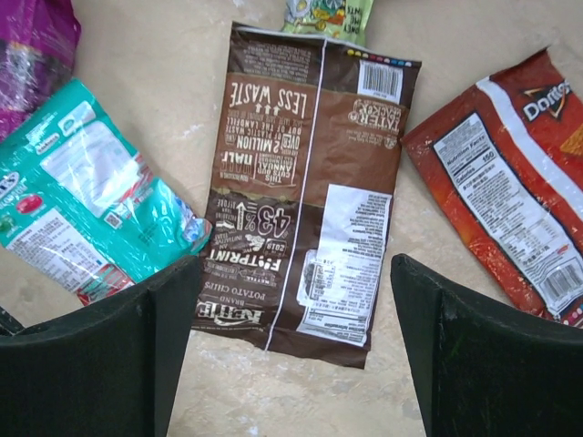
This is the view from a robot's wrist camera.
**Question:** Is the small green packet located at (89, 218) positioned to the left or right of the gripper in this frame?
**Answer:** Should be left.

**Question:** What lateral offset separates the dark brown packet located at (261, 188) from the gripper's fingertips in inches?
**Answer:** Something like 1.2 inches to the left.

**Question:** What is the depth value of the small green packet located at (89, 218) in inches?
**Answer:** The depth is 11.2 inches.

